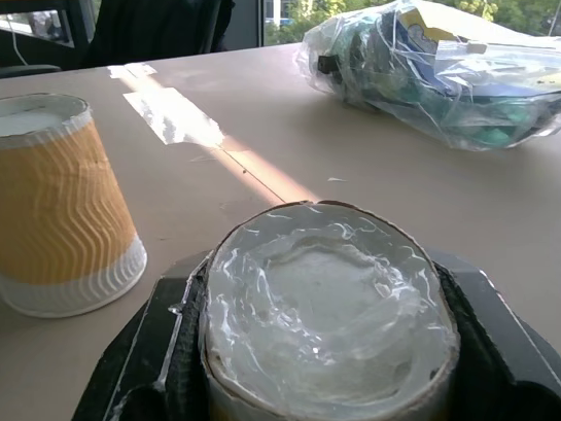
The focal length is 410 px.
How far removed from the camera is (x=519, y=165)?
318 millimetres

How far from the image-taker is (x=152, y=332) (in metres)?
0.063

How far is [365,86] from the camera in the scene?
0.385 meters

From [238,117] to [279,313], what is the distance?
13.49 inches

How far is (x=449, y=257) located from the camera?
0.082 m

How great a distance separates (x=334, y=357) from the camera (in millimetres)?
65

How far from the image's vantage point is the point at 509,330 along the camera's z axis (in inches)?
2.42

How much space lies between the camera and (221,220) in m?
0.245

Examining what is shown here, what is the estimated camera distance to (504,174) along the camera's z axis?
304 millimetres

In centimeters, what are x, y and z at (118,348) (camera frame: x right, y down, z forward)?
(-2.5, 2.2, 6.2)

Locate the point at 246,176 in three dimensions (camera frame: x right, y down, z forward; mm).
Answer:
(-25, -24, 295)

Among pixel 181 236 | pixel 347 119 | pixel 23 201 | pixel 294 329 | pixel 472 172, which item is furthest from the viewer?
pixel 347 119

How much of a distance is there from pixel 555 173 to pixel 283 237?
0.303m

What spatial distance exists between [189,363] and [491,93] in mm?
321

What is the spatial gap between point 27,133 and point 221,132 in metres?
0.231

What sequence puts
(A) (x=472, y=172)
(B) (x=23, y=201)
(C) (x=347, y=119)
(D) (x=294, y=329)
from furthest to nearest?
(C) (x=347, y=119), (A) (x=472, y=172), (B) (x=23, y=201), (D) (x=294, y=329)

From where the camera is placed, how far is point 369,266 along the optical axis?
78 millimetres

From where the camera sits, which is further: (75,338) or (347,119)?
(347,119)

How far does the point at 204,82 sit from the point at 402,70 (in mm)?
250

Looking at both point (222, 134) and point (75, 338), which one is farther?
point (222, 134)

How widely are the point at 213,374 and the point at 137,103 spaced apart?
1.368 ft

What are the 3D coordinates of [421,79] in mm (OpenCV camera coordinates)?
(116, -108, 339)

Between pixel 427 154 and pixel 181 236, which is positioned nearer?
pixel 181 236
